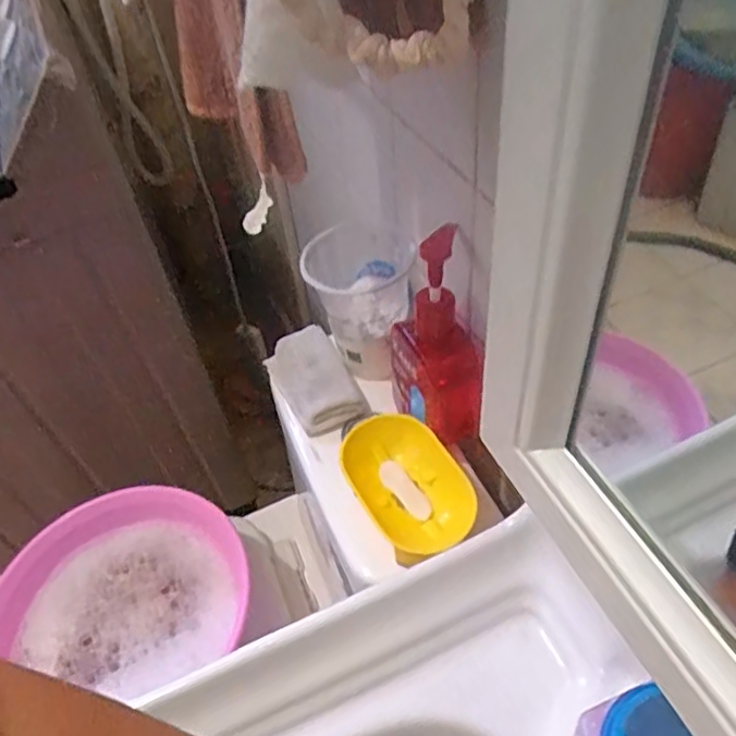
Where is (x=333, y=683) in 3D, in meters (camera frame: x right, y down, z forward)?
(-0.027, 0.249, 0.515)

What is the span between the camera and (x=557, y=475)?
0.254 metres

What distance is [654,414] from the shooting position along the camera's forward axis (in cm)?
94.4

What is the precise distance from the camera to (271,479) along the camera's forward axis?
160.6 cm

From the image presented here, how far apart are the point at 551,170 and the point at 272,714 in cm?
47.5

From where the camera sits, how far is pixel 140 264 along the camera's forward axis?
1.068 meters

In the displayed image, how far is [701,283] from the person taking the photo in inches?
79.48

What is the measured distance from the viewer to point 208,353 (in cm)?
150.7

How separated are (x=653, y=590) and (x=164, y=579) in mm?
737

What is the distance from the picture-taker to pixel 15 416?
1.084 meters

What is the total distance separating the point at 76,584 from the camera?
34.11 inches

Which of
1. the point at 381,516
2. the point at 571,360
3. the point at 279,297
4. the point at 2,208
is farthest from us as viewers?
the point at 279,297

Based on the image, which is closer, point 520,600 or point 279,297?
point 520,600

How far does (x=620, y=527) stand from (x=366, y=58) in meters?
0.192

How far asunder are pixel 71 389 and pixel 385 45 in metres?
1.147

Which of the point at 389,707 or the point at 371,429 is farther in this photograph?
the point at 371,429

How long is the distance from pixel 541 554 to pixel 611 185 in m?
0.447

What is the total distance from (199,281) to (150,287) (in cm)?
28.2

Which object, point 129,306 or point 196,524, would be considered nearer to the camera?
point 196,524

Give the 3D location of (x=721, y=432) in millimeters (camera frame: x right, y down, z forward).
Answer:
(326, 60, 601)

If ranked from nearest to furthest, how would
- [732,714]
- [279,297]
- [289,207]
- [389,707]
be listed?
[732,714]
[389,707]
[289,207]
[279,297]

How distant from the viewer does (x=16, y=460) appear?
1.131 m

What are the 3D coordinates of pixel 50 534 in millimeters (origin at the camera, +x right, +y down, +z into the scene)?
(-423, 221, 869)
